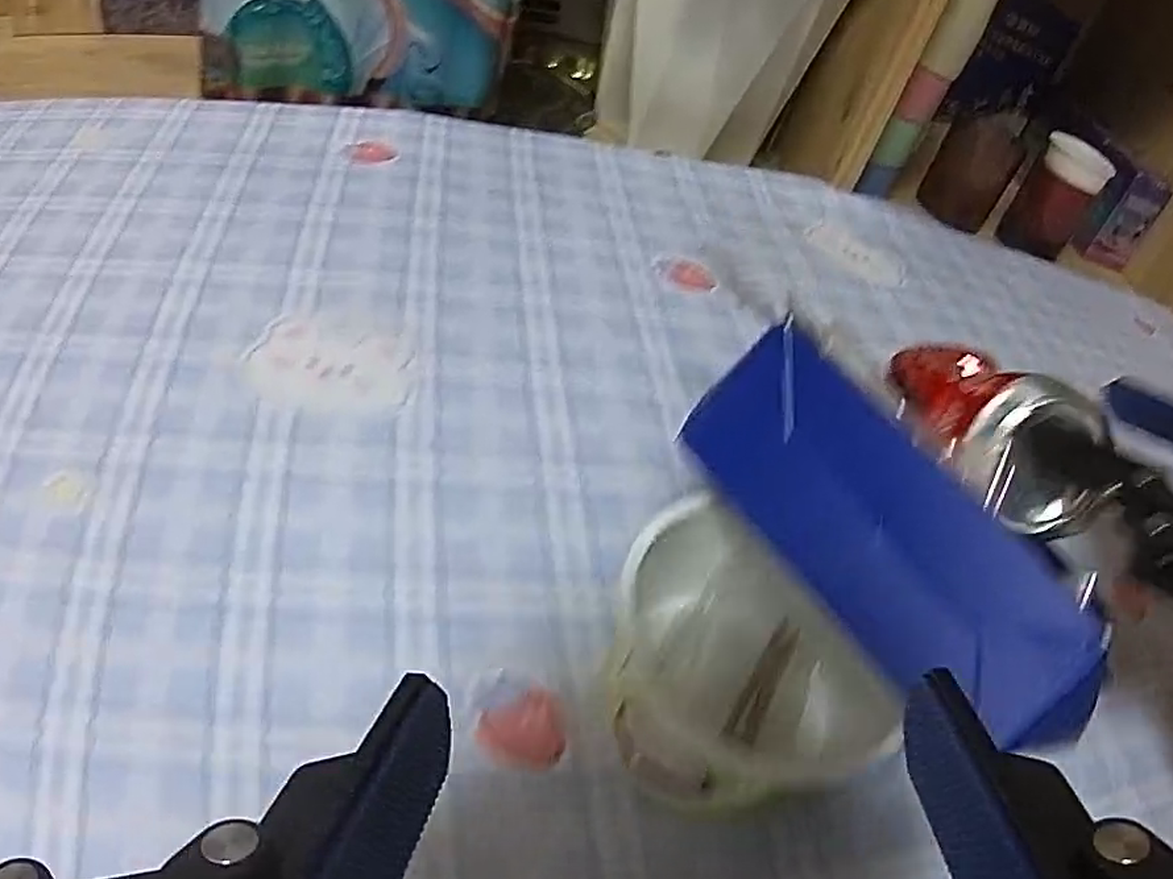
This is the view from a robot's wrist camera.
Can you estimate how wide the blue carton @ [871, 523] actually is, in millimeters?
approx. 42 mm
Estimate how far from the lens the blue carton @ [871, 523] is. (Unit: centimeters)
approx. 18.5 cm
